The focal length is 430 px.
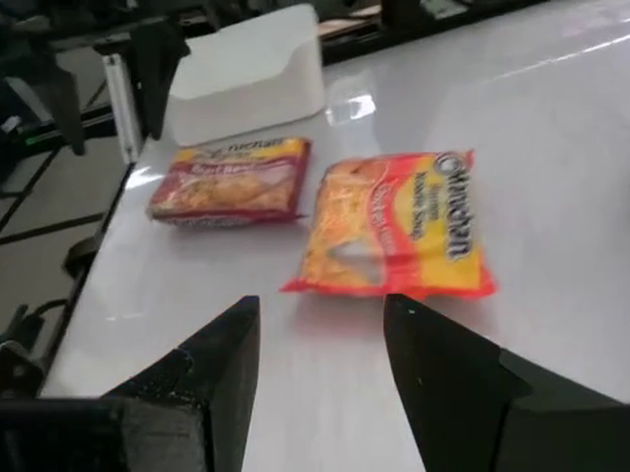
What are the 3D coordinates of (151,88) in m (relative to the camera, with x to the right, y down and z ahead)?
(-0.117, -0.106, 0.296)

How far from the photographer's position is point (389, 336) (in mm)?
104

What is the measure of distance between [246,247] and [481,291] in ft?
0.59

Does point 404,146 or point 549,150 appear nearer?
point 549,150

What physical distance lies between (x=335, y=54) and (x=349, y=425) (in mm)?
475

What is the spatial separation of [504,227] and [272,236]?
0.552 ft

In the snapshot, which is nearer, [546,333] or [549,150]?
[546,333]

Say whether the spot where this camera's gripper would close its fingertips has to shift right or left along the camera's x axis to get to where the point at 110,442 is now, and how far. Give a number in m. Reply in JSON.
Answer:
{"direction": "left", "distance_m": 0.019}

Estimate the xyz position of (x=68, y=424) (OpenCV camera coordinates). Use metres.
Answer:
(-0.021, 0.016, 0.033)

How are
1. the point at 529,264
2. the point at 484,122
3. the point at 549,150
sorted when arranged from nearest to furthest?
the point at 529,264, the point at 549,150, the point at 484,122

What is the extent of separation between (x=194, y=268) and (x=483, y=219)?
0.716ft

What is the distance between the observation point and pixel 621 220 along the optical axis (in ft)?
0.92

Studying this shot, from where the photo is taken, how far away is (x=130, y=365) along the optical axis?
276 mm

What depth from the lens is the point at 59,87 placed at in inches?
11.77

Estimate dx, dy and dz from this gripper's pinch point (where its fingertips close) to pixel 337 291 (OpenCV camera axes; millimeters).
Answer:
(12, 14, 148)

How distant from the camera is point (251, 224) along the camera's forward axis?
0.36m

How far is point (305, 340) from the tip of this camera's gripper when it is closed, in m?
0.16

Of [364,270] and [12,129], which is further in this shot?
[12,129]

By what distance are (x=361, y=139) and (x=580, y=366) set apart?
267 mm

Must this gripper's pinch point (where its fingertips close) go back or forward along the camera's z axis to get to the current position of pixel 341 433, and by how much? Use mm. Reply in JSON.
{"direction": "forward", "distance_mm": 110}

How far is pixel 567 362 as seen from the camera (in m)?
0.22

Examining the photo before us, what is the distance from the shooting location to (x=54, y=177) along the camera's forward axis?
238.2cm

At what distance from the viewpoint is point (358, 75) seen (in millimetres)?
522

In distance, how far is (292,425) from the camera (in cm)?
22.7

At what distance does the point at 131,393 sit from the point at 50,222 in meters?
2.35

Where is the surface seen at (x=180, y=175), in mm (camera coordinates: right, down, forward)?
(-119, -54, 367)

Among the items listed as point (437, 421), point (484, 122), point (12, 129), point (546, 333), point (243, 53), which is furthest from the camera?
point (12, 129)
